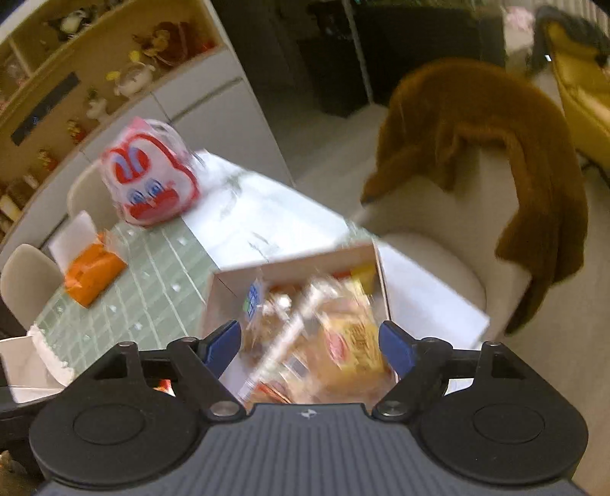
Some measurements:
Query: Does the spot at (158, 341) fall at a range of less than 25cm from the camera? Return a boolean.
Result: false
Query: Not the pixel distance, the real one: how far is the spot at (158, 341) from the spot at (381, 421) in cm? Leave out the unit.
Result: 42.0
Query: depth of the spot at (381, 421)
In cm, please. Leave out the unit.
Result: 5.4
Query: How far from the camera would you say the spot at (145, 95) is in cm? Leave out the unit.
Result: 98.1
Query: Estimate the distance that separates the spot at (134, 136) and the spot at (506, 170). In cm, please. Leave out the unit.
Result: 67.0
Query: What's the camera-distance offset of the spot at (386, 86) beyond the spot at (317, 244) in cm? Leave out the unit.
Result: 148.1
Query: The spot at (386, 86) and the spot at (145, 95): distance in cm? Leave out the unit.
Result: 172.4
